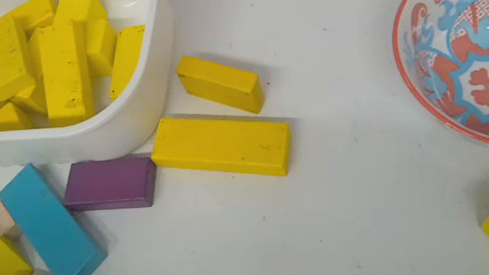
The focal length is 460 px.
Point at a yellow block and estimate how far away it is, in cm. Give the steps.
Position in the image: (193, 143)
Endpoints: (155, 140), (288, 149)
Size in the image = sqrt((288 - 155)^2 + (149 - 140)^2) = 133 px
Real size ≈ 8.8 cm
Distance = focal length * real size / size in the image = 460 * 8.8 / 133 = 30.4 cm
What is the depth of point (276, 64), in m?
0.344
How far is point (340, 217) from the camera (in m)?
0.279
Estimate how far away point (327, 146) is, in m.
0.304
